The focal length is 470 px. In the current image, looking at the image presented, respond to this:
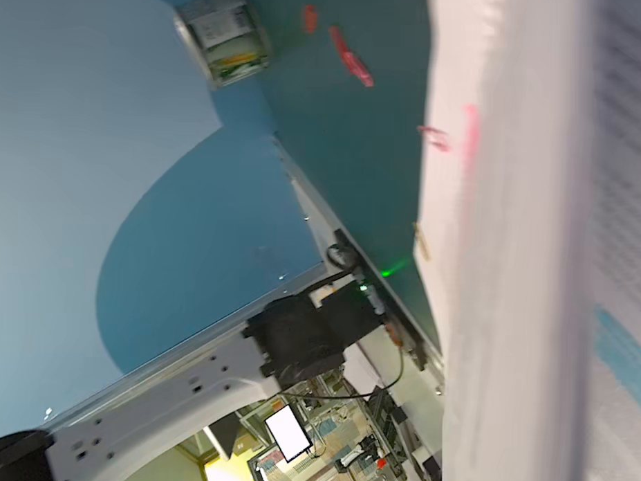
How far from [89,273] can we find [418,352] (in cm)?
53.0

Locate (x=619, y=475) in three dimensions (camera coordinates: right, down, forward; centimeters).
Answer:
(15.3, 11.3, 20.3)

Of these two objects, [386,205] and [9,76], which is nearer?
[386,205]

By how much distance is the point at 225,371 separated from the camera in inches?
20.04

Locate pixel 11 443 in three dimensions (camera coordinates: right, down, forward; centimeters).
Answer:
(-25.6, 16.7, 47.2)

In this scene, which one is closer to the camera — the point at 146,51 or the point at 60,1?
the point at 60,1

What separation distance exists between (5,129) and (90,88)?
3.92 inches

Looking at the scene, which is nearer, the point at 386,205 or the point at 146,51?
the point at 386,205

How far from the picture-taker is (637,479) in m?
0.187

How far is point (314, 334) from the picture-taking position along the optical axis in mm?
534

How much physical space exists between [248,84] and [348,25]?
1.526ft

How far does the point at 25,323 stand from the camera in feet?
2.627

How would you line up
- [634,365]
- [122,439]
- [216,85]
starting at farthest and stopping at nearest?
[216,85] → [122,439] → [634,365]

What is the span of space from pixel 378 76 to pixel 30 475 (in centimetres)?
42.7

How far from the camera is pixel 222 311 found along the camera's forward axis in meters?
0.929

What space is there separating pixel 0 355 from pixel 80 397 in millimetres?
147

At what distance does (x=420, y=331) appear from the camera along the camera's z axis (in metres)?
0.476

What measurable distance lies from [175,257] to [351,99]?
567 mm

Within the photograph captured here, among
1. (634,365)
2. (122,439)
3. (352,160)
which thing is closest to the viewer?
(634,365)

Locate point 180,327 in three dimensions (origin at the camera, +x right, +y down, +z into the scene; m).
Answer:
(-0.234, 0.148, 0.914)

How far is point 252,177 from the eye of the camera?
2.643 ft

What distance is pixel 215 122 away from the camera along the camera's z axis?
73.5 cm

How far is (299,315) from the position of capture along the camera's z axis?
546 mm
